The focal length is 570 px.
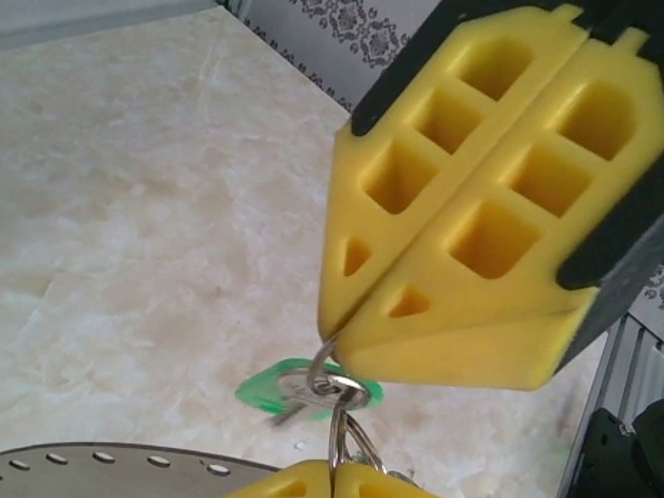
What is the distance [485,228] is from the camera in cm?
8.8

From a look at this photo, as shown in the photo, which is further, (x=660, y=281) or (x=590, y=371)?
(x=660, y=281)

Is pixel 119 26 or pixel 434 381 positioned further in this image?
pixel 119 26

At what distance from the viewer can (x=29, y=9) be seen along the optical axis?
62.6 cm

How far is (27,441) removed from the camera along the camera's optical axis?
0.357 m

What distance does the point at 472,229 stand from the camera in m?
0.089

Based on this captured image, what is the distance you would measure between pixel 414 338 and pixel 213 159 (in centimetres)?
56.0

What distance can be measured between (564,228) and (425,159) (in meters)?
0.024

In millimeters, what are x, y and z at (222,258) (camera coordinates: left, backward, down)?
(103, -530, 9)

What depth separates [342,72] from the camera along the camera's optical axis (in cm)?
86.4

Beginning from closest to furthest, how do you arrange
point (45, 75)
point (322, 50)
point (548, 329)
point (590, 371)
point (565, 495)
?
point (548, 329) → point (565, 495) → point (45, 75) → point (590, 371) → point (322, 50)

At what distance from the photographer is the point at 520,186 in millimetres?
90

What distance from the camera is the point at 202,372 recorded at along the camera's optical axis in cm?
44.4

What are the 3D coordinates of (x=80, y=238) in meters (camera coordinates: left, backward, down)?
(0.213, -0.476, -0.009)

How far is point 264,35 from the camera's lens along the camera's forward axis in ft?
2.985

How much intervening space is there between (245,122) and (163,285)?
0.274 metres

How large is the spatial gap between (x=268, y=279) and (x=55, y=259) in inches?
7.31

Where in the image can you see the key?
(264,391)
